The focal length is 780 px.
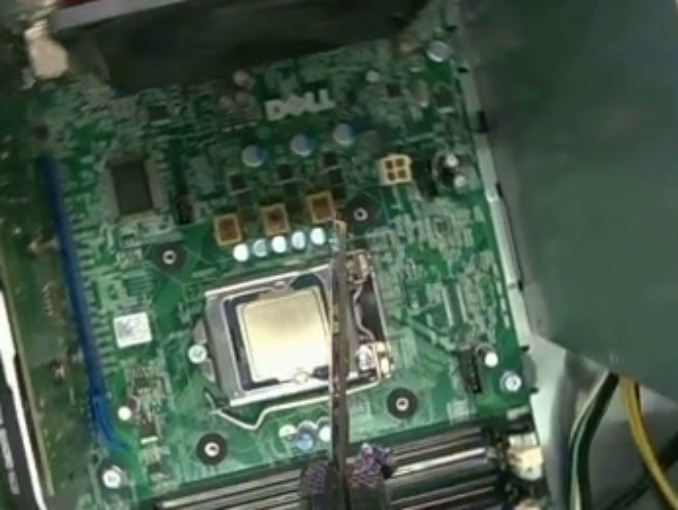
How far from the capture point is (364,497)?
0.455 feet

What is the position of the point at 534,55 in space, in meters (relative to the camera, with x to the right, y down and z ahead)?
(0.062, -0.064, 0.246)

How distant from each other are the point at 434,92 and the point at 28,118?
15.2 centimetres

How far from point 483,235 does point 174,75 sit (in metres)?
0.137

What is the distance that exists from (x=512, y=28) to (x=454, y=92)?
0.049 metres

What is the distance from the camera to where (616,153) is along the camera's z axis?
20.9 centimetres

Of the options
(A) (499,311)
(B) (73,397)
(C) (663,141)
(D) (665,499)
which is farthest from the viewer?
(A) (499,311)

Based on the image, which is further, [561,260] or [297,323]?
[297,323]

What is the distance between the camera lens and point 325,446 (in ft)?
0.999

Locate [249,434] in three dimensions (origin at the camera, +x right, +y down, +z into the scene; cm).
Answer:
(-3.5, 6.8, 30.2)

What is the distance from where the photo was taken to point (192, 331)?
11.63 inches

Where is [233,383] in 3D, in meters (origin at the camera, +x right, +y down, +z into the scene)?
(-0.040, 0.048, 0.294)

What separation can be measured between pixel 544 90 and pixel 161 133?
14.0cm

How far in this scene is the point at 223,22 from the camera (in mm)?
192

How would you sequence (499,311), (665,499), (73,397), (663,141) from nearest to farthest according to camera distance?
(663,141) < (73,397) < (665,499) < (499,311)

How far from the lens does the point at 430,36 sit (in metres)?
0.300

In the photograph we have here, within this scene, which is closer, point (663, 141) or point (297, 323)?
point (663, 141)

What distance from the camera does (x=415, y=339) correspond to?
0.307 metres

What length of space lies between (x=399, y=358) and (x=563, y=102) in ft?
0.396

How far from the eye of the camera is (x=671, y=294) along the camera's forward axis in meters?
0.199

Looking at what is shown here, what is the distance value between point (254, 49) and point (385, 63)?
7.9cm

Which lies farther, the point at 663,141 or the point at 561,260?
the point at 561,260

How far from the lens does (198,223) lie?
11.61 inches
